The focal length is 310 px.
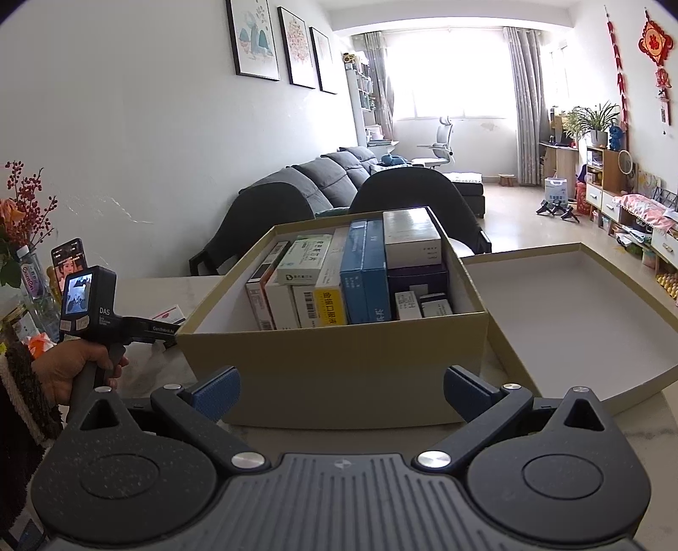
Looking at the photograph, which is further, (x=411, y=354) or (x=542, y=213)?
(x=542, y=213)

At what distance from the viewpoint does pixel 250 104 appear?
4.836 feet

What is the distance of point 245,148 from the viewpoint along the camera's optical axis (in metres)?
1.48

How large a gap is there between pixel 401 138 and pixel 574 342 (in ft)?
14.91

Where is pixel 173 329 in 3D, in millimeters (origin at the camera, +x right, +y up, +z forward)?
(-213, -46, 359)

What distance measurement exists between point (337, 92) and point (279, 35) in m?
1.32

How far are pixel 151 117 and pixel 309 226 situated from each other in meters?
0.92

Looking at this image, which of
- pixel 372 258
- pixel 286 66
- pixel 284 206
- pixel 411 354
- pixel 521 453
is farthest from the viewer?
pixel 286 66

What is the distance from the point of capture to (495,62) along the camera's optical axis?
3156 mm

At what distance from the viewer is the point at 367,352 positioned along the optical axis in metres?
0.23

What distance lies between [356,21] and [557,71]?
2.75 metres

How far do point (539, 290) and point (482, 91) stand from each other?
4.48m

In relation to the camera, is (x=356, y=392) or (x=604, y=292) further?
(x=604, y=292)

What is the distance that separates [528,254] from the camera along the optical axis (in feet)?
1.46

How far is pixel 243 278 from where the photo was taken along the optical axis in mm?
380

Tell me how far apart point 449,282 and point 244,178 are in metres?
1.43

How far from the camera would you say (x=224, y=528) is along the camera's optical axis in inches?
1.50

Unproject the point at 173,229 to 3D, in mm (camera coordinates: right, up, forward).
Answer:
(-635, 239, 1058)

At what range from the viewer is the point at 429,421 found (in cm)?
25.5

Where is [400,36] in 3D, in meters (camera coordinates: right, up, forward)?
(0.816, 3.610, 3.333)

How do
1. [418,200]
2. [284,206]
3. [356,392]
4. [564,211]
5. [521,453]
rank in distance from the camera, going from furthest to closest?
1. [564,211]
2. [284,206]
3. [418,200]
4. [356,392]
5. [521,453]

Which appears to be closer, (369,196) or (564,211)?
(369,196)

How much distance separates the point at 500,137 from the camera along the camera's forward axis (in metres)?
3.73
